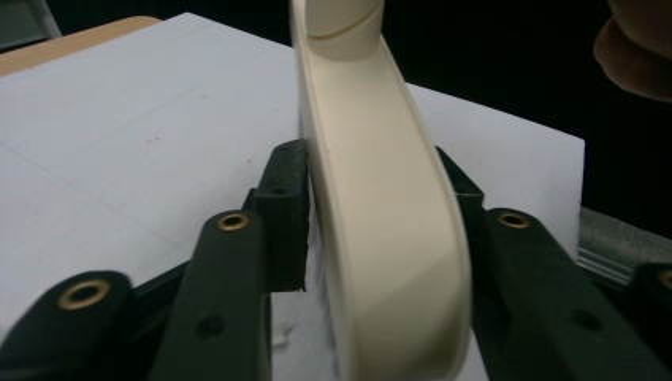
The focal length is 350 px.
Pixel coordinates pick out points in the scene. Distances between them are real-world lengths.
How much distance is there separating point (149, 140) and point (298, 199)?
0.239 meters

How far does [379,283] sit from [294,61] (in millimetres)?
376

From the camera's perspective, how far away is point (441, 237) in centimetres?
7.3

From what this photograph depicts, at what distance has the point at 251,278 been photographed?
61 mm

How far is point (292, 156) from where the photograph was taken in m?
0.104

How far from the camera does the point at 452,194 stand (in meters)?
0.078

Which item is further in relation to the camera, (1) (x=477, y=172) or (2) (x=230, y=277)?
(1) (x=477, y=172)

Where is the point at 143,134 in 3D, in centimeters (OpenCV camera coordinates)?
(-15.6, -4.6, 27.7)

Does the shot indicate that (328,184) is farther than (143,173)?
No

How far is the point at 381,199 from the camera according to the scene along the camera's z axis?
7.7 centimetres

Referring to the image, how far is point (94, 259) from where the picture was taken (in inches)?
7.57

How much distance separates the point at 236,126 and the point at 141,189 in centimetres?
9.6

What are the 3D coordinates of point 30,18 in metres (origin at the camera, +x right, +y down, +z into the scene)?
(-1.164, -0.657, 1.306)

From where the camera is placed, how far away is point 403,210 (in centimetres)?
7.5

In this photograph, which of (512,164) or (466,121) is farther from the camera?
(466,121)

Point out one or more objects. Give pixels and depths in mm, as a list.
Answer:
- brush [381, 215]: 74 mm

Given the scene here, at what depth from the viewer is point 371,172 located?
80mm

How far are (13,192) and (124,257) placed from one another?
99 millimetres
